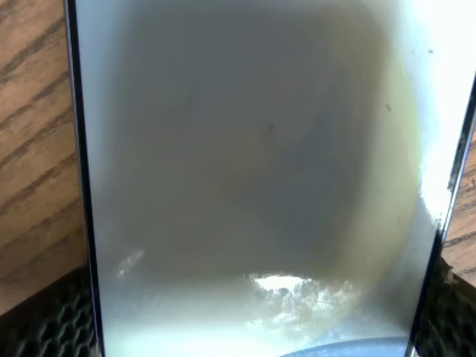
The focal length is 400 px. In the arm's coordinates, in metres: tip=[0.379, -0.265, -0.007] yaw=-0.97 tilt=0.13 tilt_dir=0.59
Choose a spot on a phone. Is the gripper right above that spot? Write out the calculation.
Phone: at (282, 49)
Spot straight below the gripper: (239, 288)
Offset right in the image ≈ 0.007 m
Offset up in the image ≈ 0.057 m
Image right, in the arm's axes = (cos(yaw), sin(yaw)) = (cos(-0.97), sin(-0.97)) = (0.565, -0.825)
Image up, in the arm's axes = (-sin(yaw), cos(yaw)) = (0.825, 0.565)
Move = offset right · image right + offset up · image up = 0.007 · (0.565, -0.825) + 0.057 · (0.825, 0.565) = (0.051, 0.026) m
Goal = tip + move = (0.379, -0.265) + (0.051, 0.026) = (0.430, -0.239) m
Length of the move = √(0.051² + 0.026²) = 0.057 m
Lined up (within 0.02 m)? 0.057 ≥ 0.02, so no
